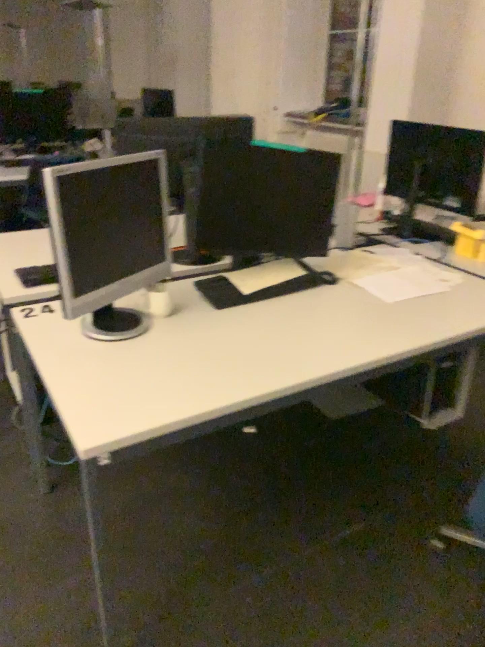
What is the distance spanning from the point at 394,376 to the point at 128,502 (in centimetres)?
121

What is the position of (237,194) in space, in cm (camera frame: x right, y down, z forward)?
(-1, -39, 173)

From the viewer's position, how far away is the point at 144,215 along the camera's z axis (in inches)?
60.8

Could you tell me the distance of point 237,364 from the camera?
4.62 feet

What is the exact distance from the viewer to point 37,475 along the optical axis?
2.03 meters

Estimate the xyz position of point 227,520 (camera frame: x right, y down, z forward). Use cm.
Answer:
(-5, 71, 188)

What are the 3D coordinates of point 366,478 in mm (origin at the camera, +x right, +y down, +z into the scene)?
(484, 626, 2096)

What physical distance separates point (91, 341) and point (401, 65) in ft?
9.01

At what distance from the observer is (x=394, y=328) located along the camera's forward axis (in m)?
1.62

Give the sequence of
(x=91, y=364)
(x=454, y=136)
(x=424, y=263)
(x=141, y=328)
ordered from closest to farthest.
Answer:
(x=91, y=364) < (x=141, y=328) < (x=424, y=263) < (x=454, y=136)

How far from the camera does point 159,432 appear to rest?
3.82 feet

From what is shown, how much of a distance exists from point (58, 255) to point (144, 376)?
14.5 inches

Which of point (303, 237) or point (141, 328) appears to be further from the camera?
point (303, 237)

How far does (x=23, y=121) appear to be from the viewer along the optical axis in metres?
4.14

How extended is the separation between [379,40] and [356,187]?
4.71 feet

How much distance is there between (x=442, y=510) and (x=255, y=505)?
679 millimetres

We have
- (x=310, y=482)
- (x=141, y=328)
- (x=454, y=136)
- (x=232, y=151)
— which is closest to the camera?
(x=141, y=328)

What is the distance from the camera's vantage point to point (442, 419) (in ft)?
7.67

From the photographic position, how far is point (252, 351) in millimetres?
1477

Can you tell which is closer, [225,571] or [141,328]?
[141,328]

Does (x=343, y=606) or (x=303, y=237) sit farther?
(x=303, y=237)

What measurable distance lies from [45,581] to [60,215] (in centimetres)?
111

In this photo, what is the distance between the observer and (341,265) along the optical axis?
2.11m
